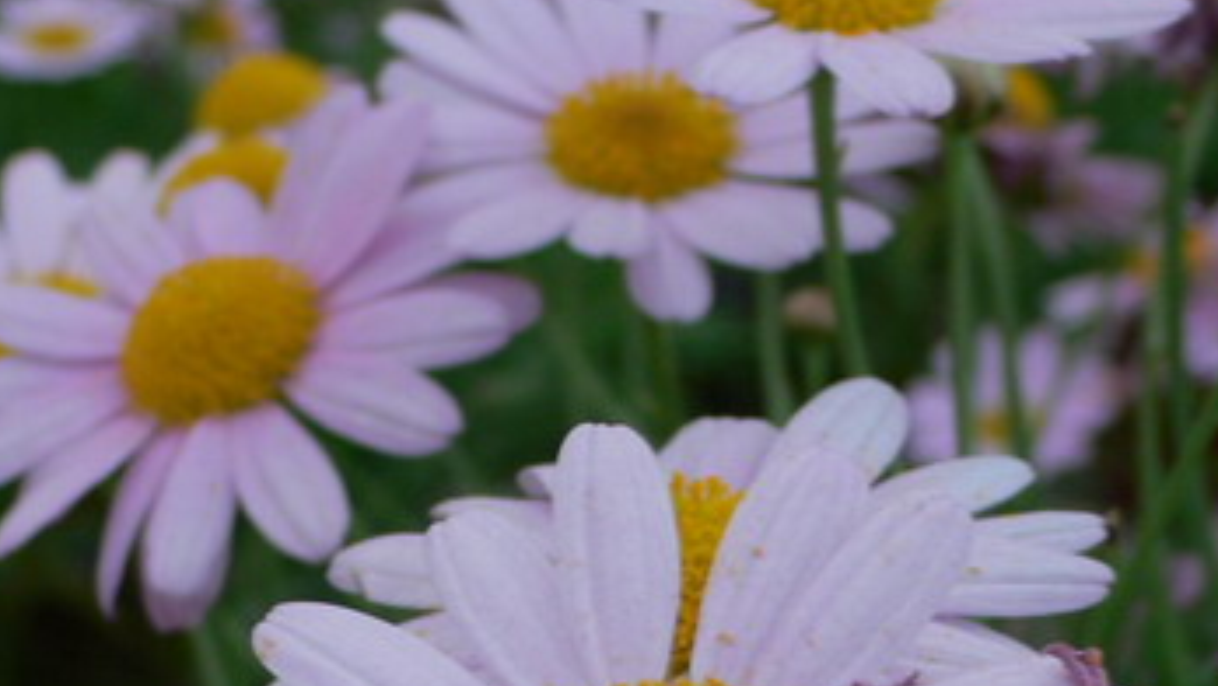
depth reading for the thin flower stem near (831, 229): 26 centimetres
